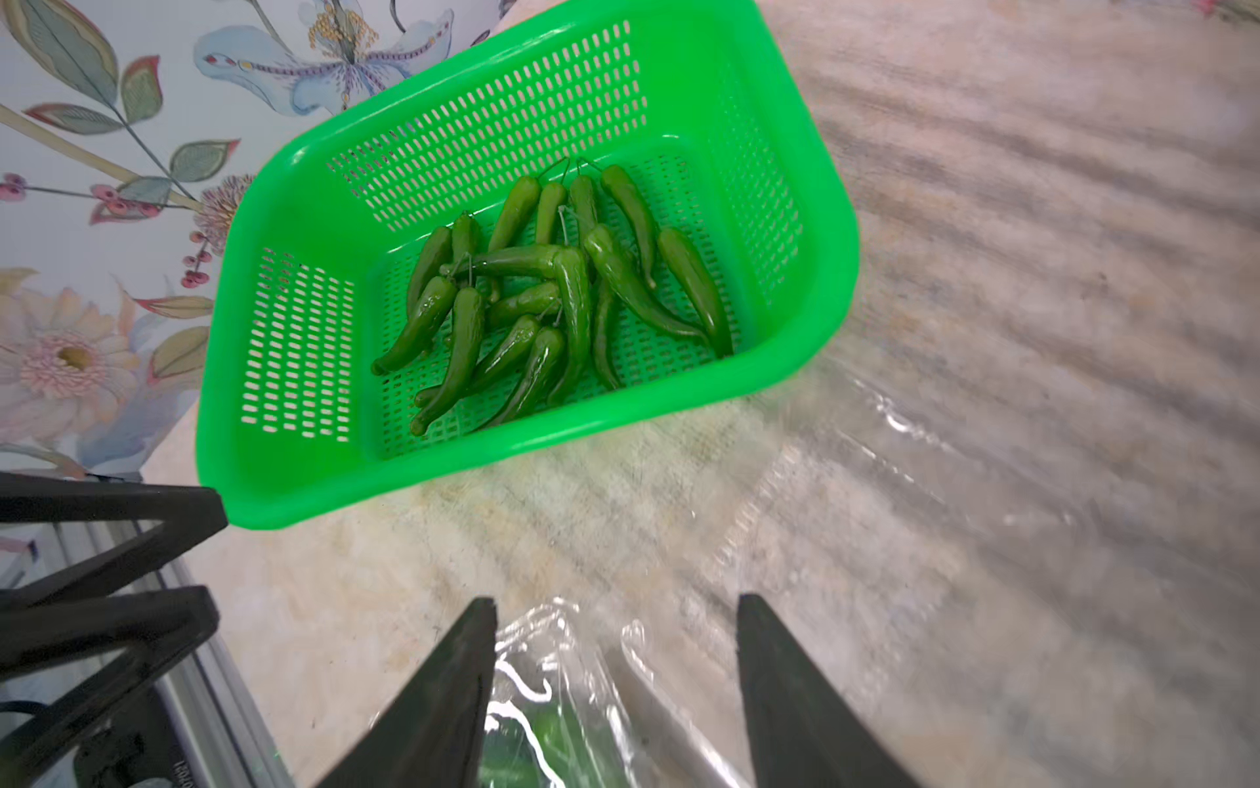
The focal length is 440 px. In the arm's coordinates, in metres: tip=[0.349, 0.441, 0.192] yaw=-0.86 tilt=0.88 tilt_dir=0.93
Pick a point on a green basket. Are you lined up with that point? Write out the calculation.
Green basket: at (653, 86)
Spot straight below the gripper: (697, 591)
Gap right in the picture ≈ -0.005 m
Gap up in the picture ≈ 0.305 m
Picture right, in the arm's axes = (cos(yaw), sin(yaw)) = (cos(-0.86), sin(-0.86)) = (0.652, -0.758)
Picture up, in the arm's axes = (-sin(yaw), cos(yaw)) = (0.758, 0.652)
Move = gap right · picture right + gap up · picture up = -0.005 · (0.652, -0.758) + 0.305 · (0.758, 0.652) = (0.228, 0.203) m
New position = tip + move = (0.349, 0.441) + (0.228, 0.203) = (0.577, 0.644) m
Distance to move = √(0.228² + 0.203²) = 0.305 m
Lined up (within 0.02 m)? 0.305 ≥ 0.02, so no
